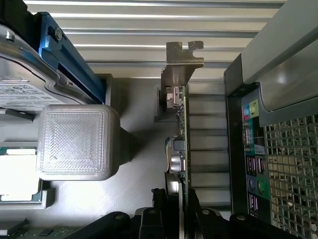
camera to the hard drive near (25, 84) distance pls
0.118 m
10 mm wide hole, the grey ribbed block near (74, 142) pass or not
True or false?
false
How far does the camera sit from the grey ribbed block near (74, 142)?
0.071 m
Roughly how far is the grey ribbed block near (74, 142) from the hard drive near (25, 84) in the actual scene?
0.075 m
